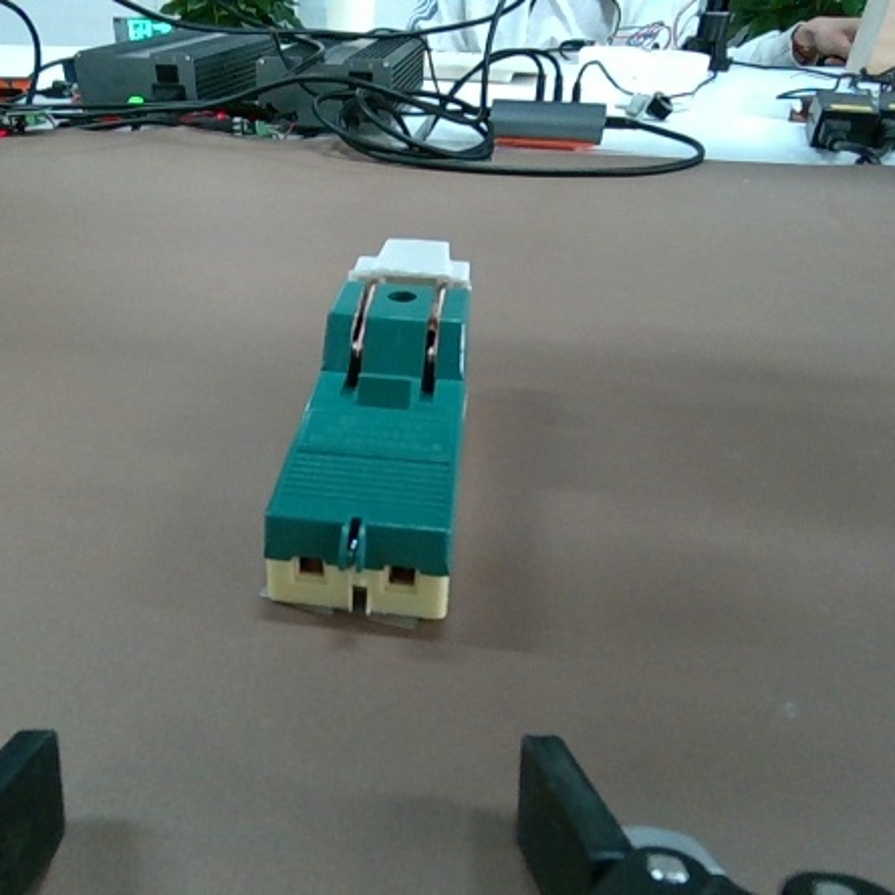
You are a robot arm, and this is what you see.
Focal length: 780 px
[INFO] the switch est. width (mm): 44
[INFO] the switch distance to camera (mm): 201
